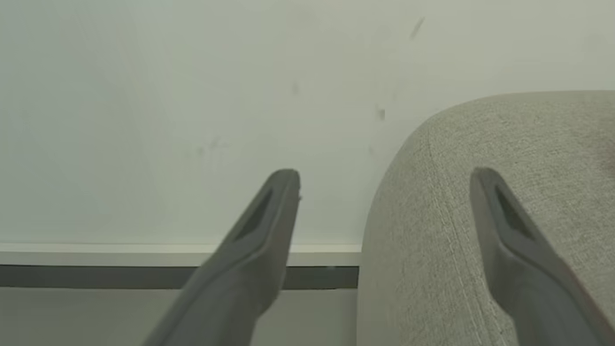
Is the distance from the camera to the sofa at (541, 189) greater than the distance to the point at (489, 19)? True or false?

False.

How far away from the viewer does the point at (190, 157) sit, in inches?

It's roughly 19.3 in from the lens.

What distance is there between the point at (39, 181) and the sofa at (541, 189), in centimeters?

It's about 52.8 cm.

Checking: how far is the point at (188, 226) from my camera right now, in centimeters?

Close to 53.6 cm.

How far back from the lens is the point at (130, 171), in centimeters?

Maybe 50.8 cm.

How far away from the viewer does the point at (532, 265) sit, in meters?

That's 0.072 m.

